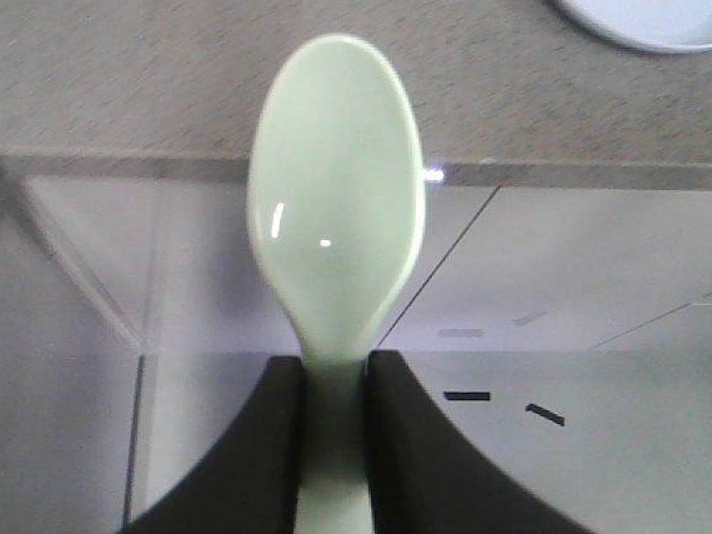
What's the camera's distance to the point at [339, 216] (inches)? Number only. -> 4.9
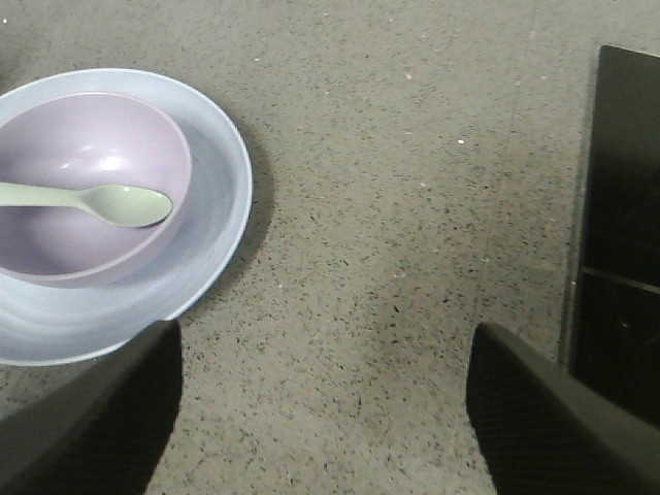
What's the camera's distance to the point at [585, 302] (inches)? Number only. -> 12.7
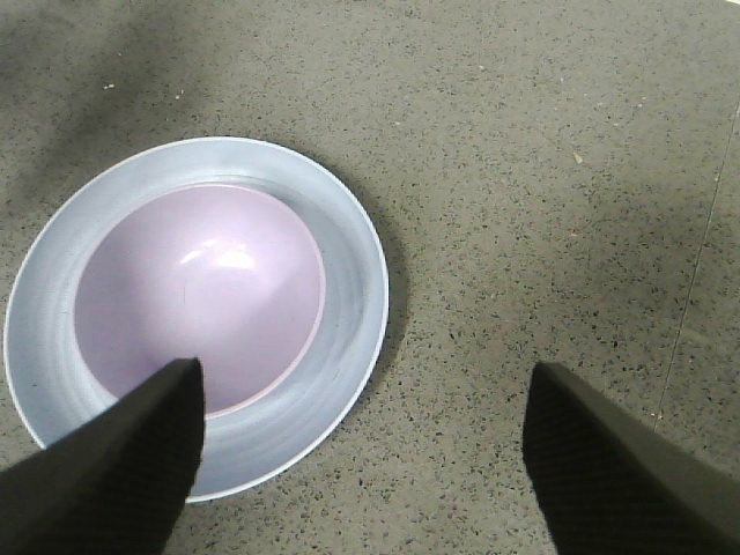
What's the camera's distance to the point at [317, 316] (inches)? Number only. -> 11.6
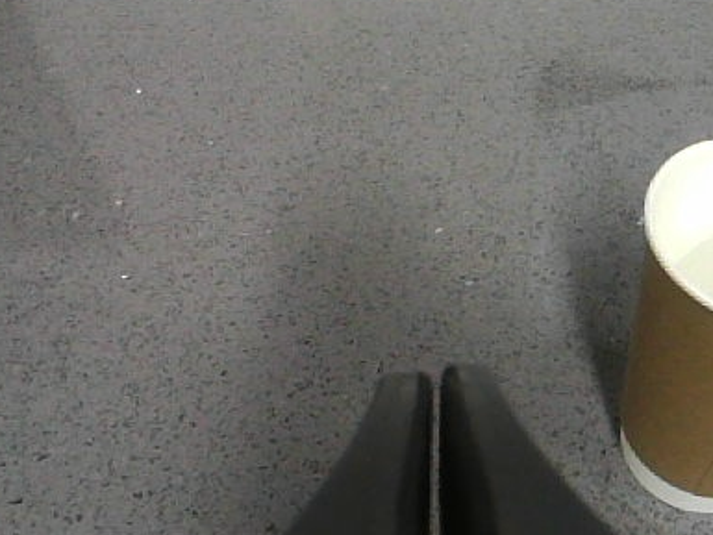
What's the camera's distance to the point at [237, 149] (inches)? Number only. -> 20.1
